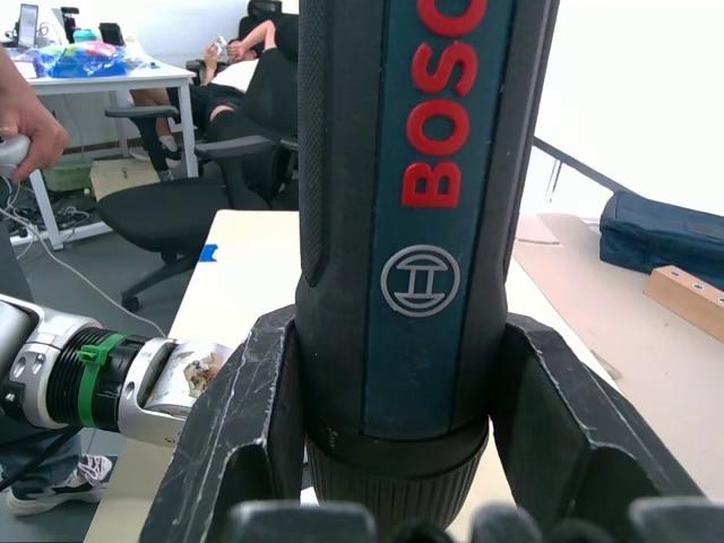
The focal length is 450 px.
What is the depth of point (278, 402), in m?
0.06
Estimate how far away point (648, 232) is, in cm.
55.5
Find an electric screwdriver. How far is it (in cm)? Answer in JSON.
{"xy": [413, 153], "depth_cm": 6.0}
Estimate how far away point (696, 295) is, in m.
0.47
